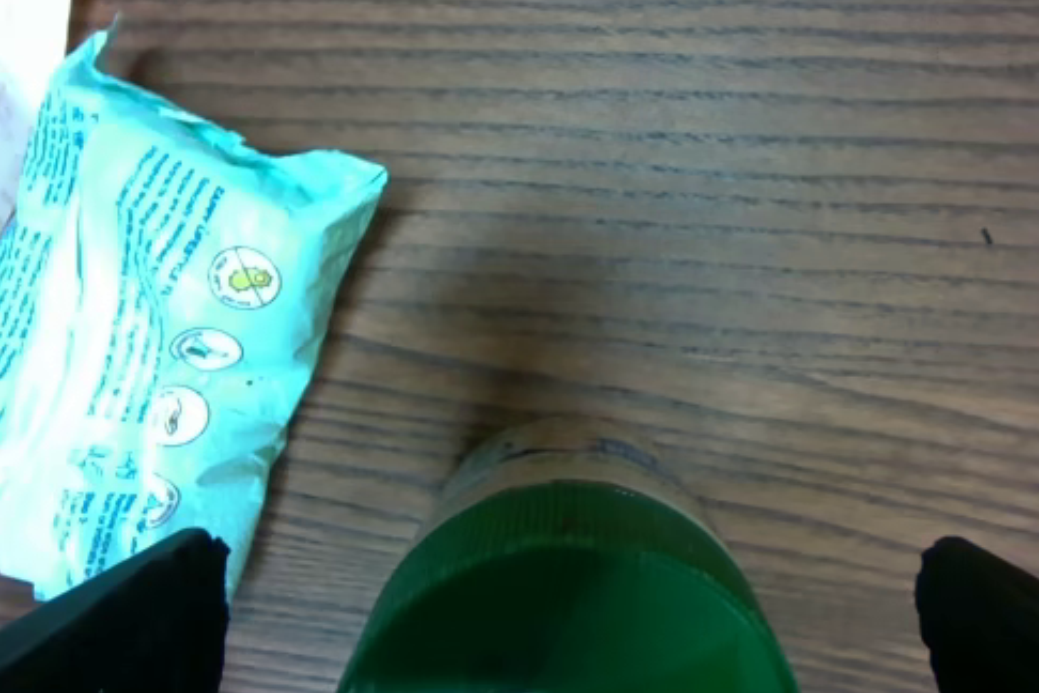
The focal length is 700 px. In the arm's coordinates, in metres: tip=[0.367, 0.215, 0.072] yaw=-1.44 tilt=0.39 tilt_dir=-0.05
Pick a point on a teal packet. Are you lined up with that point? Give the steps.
Teal packet: pixel (137, 345)
Going straight down, the gripper lands at: (589, 572)
Error right in the picture ≈ -0.090 m
Error up in the picture ≈ 0.027 m
Picture right, in the arm's axes = (cos(yaw), sin(yaw)) = (cos(-1.44), sin(-1.44)) = (0.130, -0.991)
Picture up, in the arm's axes = (-sin(yaw), cos(yaw)) = (0.991, 0.130)
Move = error right * picture right + error up * picture up = -0.090 * (0.130, -0.991) + 0.027 * (0.991, 0.130) = (0.015, 0.093) m
Target = tip + move = (0.367, 0.215) + (0.015, 0.093) = (0.382, 0.308) m
Length of the move = sqrt(0.015^2 + 0.093^2) = 0.094 m
Lined up (within 0.02 m)? 0.094 >= 0.02, so no
